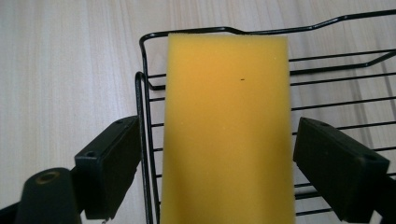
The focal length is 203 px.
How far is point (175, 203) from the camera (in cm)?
10.8
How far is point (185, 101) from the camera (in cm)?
11.5
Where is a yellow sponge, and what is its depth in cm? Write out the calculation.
Location: (227, 130)
Endpoints: (165, 128), (290, 128)
Span in pixels = 290 − 165 = 125 px
Real span ≈ 7.0 cm
Distance from the camera = focal length × real span / span in pixels = 203 × 7.0 / 125 = 11.4 cm
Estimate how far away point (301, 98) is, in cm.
17.9
